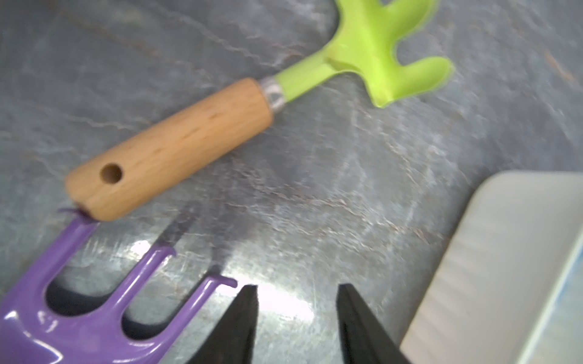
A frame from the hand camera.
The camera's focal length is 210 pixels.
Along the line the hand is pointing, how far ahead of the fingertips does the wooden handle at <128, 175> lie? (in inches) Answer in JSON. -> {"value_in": 0.2}
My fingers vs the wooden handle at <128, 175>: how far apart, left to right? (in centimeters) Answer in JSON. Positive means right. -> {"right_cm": -6.1}
